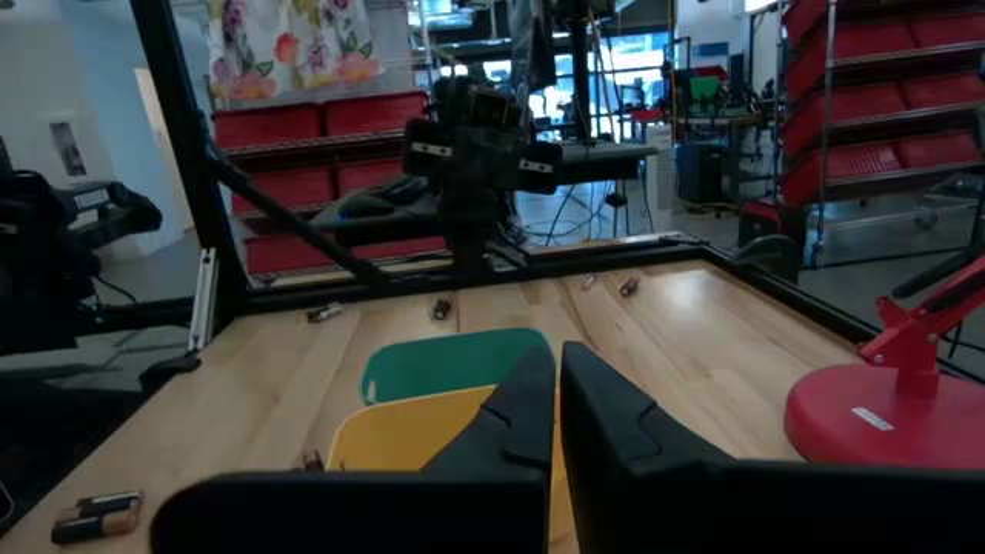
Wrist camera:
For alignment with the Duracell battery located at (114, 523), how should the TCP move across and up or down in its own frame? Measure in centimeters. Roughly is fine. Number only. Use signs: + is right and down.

(-28, +22)

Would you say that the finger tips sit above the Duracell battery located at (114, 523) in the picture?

yes

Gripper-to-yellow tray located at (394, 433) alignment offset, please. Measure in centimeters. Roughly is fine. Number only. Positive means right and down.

(-8, +17)

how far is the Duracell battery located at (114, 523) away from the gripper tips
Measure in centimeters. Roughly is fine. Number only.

39

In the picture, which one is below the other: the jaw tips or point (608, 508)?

point (608, 508)

